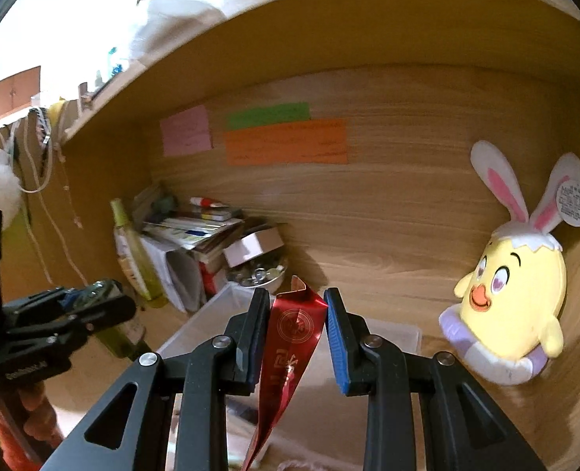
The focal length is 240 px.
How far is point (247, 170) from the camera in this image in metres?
0.393

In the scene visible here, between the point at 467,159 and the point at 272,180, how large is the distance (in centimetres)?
28.9

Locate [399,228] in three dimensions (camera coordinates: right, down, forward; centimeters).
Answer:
(15.6, -1.0, 32.1)

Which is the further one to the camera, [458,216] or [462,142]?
[458,216]

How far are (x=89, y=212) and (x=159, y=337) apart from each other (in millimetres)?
299

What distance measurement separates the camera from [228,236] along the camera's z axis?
1.192ft

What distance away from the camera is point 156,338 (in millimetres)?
338

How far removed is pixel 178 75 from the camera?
0.595 feet

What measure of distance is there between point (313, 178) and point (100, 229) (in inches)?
17.80

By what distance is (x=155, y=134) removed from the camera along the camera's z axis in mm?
453

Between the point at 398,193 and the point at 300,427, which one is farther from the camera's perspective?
the point at 398,193

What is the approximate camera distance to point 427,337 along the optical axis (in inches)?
11.09

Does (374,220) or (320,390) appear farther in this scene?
(374,220)

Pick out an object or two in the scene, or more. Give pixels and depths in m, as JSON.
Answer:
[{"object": "bin", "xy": [393, 331], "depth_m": 0.234}, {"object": "red foil packet", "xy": [289, 365], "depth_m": 0.096}]

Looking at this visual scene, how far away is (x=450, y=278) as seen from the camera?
1.024ft

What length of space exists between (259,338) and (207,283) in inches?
13.59

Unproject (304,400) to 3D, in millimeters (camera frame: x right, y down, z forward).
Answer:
(16, 191, 234)

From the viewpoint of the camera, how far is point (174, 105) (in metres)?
0.349
